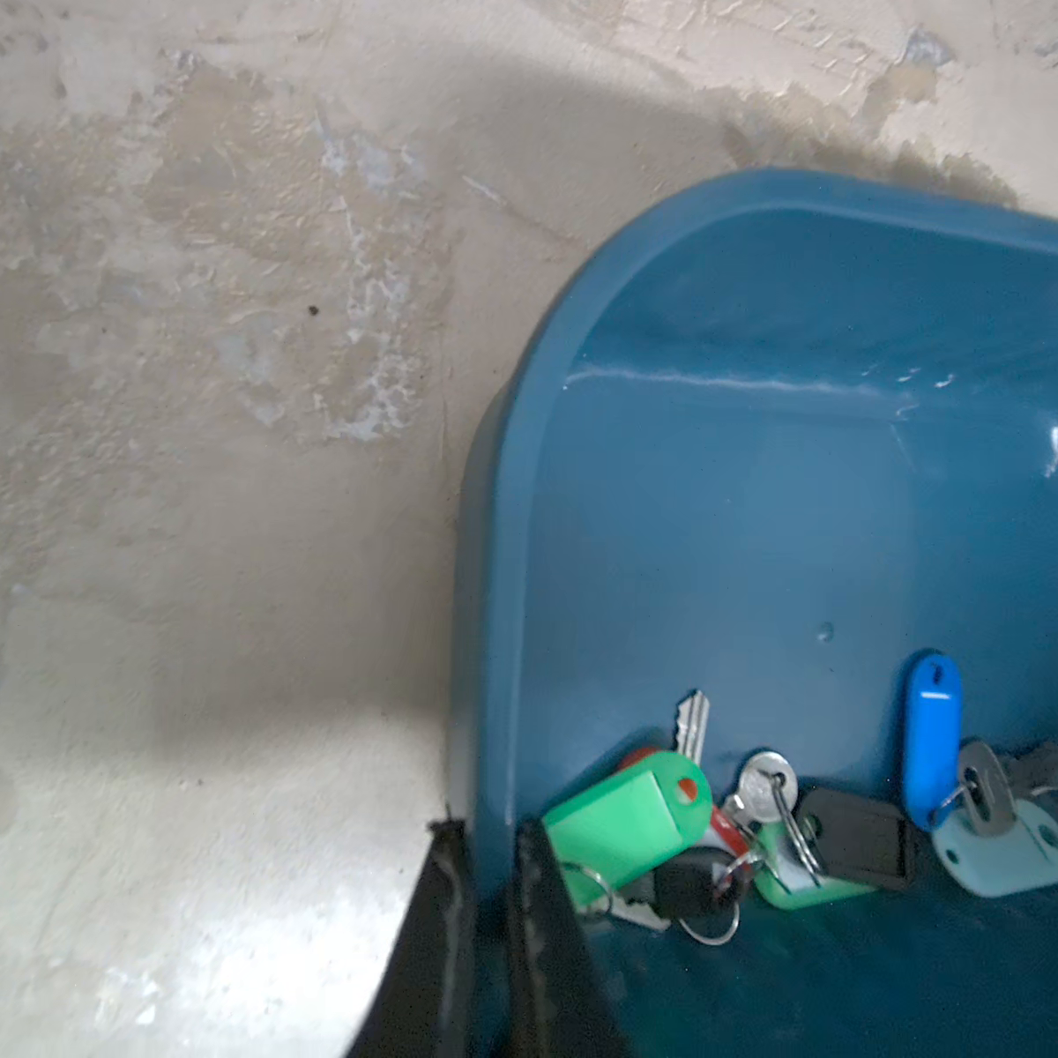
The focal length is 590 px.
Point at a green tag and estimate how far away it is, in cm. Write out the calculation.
Position in the image: (619, 828)
Opposite edges: (605, 780), (654, 865)
Size in the image = sqrt((654 - 605)**2 + (865 - 780)**2) = 98 px
Actual size ~ 2.3 cm
Distance from the camera = focal length * actual size / size in the image = 590 * 2.3 / 98 = 13.8 cm
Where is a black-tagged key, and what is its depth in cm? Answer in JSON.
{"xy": [866, 835], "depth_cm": 16.9}
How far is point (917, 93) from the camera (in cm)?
20.1
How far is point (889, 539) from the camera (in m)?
0.183
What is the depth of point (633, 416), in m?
0.163
